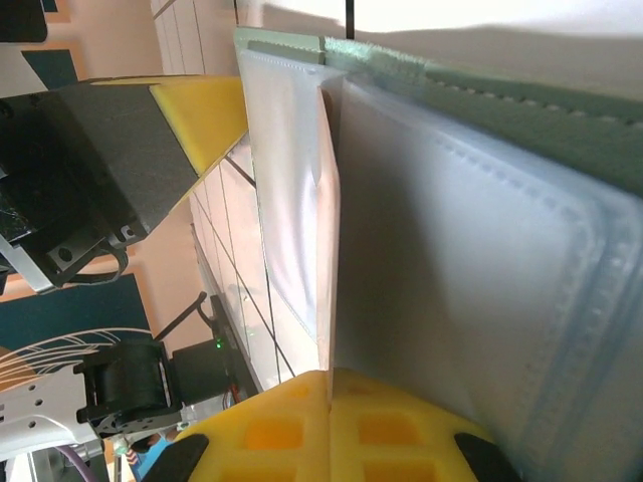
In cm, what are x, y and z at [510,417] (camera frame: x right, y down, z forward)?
(3.1, 2.8, 6.4)

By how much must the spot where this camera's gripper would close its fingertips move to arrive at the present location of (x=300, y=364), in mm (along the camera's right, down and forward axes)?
(-12, 26, 108)

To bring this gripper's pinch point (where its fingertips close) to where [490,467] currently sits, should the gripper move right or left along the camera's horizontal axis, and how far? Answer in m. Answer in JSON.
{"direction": "right", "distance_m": 0.021}

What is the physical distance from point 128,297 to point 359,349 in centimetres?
68.3

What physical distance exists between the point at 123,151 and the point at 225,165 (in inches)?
4.71

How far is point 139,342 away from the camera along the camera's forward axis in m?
0.420

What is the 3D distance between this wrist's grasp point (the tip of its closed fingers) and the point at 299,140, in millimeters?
67

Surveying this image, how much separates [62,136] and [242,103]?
0.069 m

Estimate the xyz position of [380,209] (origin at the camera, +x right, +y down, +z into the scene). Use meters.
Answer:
(0.013, -0.008, 0.087)

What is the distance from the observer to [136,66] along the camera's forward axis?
0.548m

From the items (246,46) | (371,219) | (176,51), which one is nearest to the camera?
(371,219)

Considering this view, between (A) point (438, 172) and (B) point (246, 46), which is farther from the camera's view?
(B) point (246, 46)

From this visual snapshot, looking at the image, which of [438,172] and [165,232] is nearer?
[438,172]

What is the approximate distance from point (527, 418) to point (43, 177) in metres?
0.168

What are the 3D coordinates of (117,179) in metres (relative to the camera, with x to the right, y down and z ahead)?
(-0.080, -0.026, 0.154)

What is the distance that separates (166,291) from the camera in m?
0.722

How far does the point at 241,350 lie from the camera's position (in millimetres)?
416

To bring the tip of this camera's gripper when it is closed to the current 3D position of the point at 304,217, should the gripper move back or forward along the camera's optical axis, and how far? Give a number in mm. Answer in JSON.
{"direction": "forward", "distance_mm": 29}

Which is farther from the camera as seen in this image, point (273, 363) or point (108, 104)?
point (273, 363)

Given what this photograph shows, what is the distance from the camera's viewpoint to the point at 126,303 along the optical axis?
69.8 cm

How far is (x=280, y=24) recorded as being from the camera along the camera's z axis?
12.6 centimetres

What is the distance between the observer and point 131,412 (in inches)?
14.83

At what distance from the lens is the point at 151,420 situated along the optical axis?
15.35 inches

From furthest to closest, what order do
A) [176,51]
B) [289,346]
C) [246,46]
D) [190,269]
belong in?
[190,269]
[176,51]
[289,346]
[246,46]

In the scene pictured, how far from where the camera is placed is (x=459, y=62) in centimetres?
6.2

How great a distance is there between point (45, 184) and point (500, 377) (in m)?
0.162

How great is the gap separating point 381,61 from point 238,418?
0.073 m
